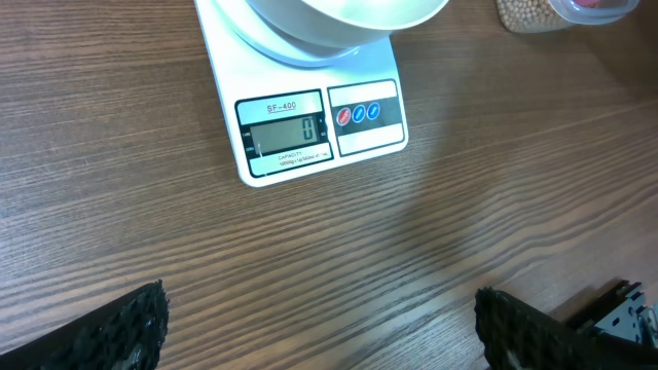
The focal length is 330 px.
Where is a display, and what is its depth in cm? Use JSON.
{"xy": [280, 135], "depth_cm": 24.3}
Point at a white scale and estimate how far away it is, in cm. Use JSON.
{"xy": [312, 96], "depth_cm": 25.2}
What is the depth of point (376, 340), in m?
0.286
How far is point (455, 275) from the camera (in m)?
0.328
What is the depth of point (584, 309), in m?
0.412
